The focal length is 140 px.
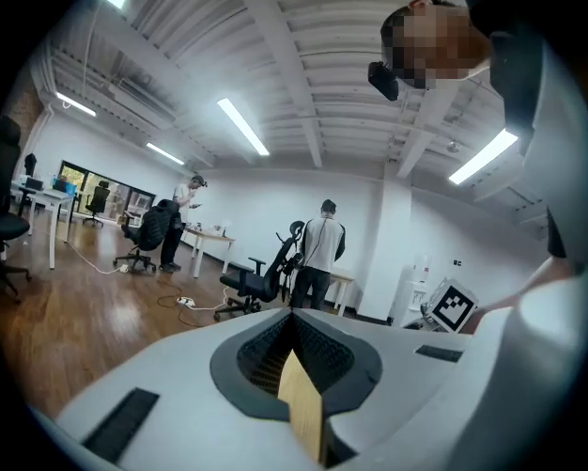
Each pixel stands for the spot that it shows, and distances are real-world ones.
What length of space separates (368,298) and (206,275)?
112.05 inches

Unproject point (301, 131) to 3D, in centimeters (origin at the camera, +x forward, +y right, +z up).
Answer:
(219.4, 12.5, 186.3)

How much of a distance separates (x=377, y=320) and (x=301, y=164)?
131.90 inches

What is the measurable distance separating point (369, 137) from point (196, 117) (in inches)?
131.50

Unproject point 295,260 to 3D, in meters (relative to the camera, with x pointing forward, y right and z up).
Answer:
(1.351, 0.013, -0.245)

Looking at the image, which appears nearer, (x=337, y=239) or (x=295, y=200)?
(x=337, y=239)

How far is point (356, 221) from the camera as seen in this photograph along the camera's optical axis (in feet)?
8.210

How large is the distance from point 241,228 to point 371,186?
9.569ft

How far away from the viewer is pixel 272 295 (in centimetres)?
132.7

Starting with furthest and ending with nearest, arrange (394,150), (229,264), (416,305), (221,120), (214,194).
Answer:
(214,194) > (221,120) > (394,150) > (416,305) > (229,264)

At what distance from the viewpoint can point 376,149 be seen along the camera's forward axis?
6.813ft

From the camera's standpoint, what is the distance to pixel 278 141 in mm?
2622

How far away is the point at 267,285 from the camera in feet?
4.106

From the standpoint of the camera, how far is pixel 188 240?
3885mm

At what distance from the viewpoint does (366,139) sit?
6.398 feet

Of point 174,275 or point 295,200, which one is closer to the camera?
point 174,275

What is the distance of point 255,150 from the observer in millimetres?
3077

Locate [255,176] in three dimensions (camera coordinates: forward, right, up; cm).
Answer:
(327.2, -93.3, 145.4)

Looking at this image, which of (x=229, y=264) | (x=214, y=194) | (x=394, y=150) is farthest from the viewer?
(x=214, y=194)

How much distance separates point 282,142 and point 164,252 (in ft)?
9.715

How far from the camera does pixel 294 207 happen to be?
9.440ft

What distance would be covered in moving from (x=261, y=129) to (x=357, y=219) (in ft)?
8.253
